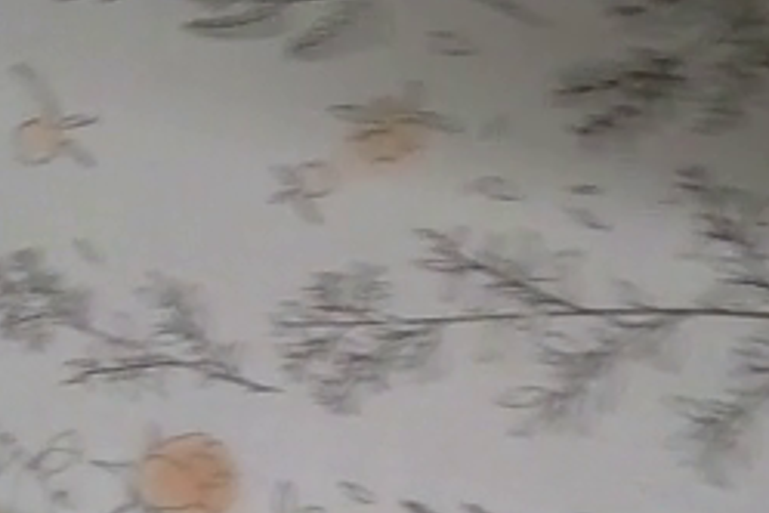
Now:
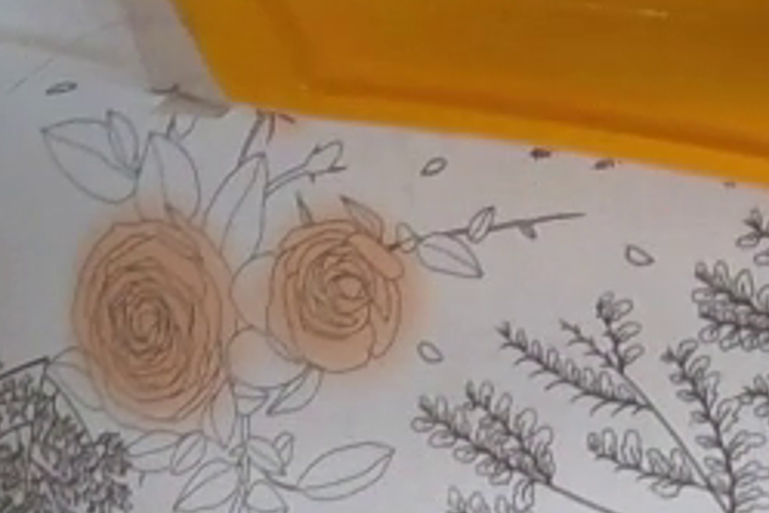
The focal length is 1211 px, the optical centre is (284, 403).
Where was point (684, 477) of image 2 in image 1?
out of view
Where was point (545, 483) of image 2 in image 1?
out of view
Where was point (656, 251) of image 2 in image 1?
out of view
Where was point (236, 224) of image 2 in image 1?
out of view
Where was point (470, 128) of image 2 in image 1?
out of view
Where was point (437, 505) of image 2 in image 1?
out of view
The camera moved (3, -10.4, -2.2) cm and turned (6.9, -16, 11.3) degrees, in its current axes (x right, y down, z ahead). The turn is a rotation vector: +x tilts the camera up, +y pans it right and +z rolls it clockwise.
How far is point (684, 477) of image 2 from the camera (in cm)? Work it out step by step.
Same point in image 1: out of view, so can't triangulate
Depth ~ 17.9 cm
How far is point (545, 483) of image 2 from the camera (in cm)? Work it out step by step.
Same point in image 1: out of view, so can't triangulate
Depth ~ 19.1 cm
